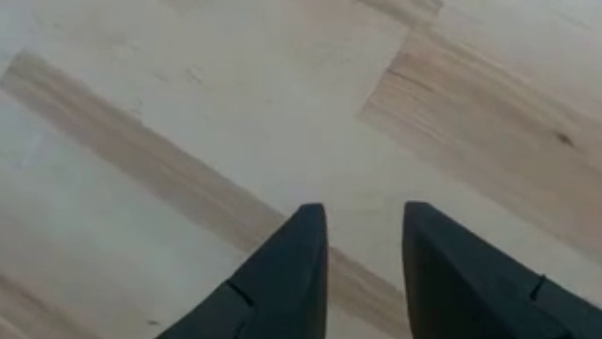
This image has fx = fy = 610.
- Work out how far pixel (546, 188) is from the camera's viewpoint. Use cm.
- 22 cm
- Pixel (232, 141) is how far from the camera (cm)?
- 23 cm
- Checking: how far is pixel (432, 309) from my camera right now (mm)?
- 91 mm
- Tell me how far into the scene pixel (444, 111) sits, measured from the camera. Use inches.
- 9 in
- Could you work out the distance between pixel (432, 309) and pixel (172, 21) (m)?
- 0.18 m
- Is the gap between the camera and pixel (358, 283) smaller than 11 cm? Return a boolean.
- False
